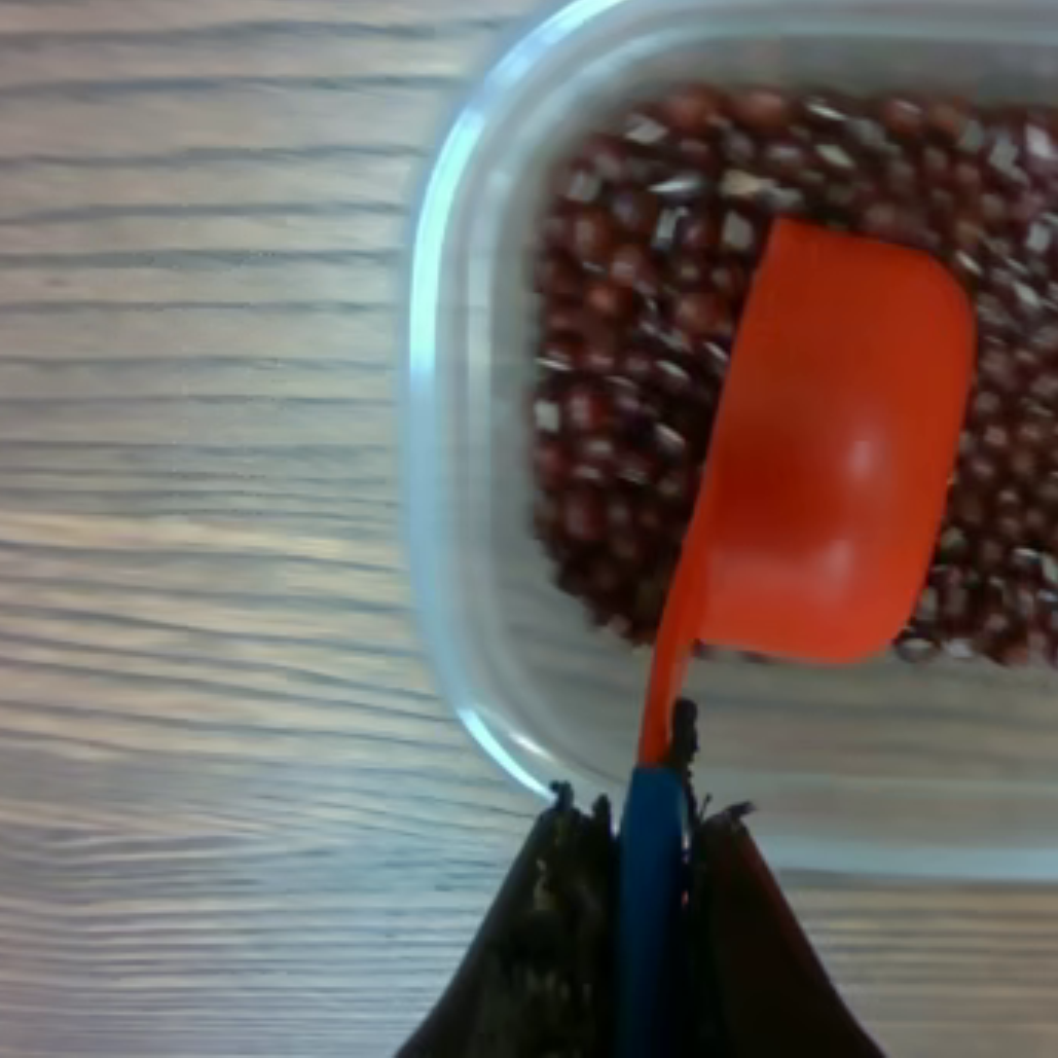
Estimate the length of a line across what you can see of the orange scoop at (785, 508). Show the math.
Actual span ≈ 3.6 cm
Opposite edges: (705, 487), (932, 547)
Span in pixels = √((932 - 705)² + (547 - 487)²) = 235 px
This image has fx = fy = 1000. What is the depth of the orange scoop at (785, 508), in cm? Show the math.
Distance = focal length × actual span / span in pixels = 1000 × 3.6 / 235 = 15.3 cm
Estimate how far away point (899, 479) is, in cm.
14.4
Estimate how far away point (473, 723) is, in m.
0.211
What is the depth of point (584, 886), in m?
0.074
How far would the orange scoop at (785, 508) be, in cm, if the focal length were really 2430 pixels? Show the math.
Distance = focal length × actual span / span in pixels = 2430 × 3.6 / 235 = 37.2 cm
